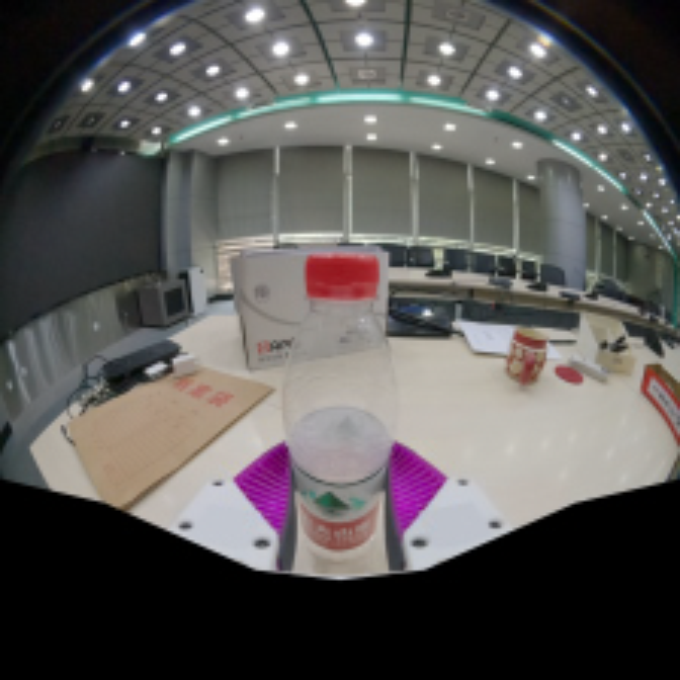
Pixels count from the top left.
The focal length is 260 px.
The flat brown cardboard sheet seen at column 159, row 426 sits 31 centimetres from the camera.
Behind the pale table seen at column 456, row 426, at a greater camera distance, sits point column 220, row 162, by 372 centimetres.
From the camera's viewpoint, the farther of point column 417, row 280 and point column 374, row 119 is point column 374, row 119.
